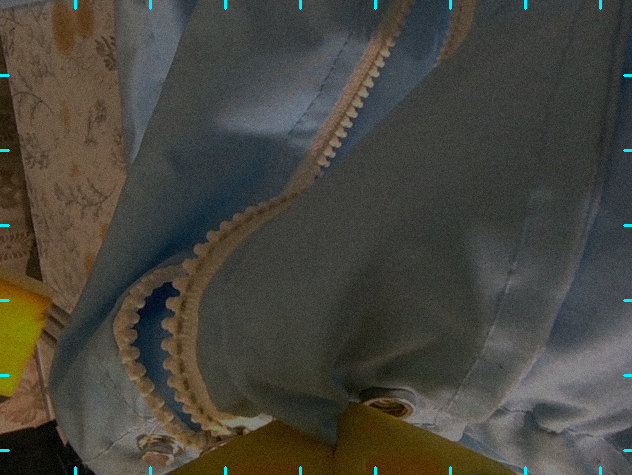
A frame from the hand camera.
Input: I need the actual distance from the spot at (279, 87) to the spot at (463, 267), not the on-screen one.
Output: Approx. 8.2 cm
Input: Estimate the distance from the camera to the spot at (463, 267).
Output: Approx. 8.7 cm
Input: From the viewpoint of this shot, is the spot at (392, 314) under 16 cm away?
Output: Yes
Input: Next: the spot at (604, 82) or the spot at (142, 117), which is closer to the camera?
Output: The spot at (604, 82)
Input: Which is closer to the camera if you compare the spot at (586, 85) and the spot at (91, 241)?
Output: The spot at (586, 85)
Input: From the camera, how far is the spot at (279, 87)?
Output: Approx. 13.9 cm
